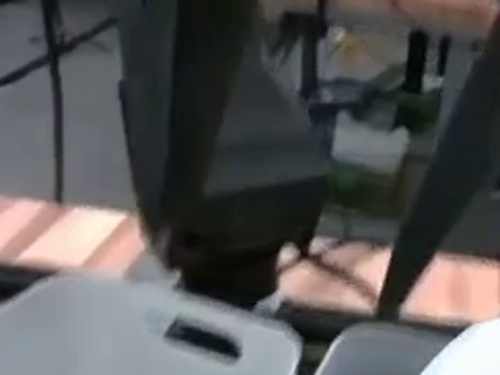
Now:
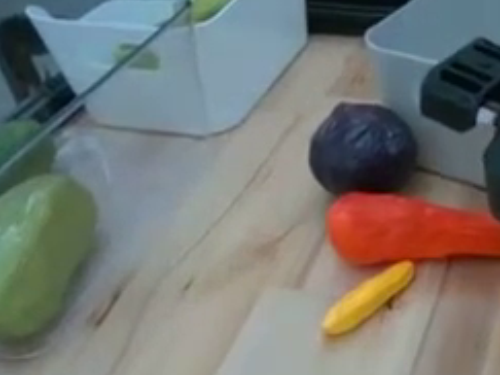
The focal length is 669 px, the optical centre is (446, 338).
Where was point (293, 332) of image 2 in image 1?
out of view
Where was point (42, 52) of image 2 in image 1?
out of view
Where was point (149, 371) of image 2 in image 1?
out of view
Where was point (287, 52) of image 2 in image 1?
out of view
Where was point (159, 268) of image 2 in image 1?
out of view
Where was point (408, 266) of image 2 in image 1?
out of view
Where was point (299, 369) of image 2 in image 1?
out of view
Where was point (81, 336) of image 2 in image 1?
out of view
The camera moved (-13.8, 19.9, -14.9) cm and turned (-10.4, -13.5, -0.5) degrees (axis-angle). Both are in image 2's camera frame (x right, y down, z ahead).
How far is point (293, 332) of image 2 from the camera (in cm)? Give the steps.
Same point in image 1: out of view, so can't triangulate
Depth by eye: about 35.5 cm
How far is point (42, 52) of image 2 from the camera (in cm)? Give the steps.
Same point in image 1: out of view, so can't triangulate
Depth by eye: about 49.1 cm
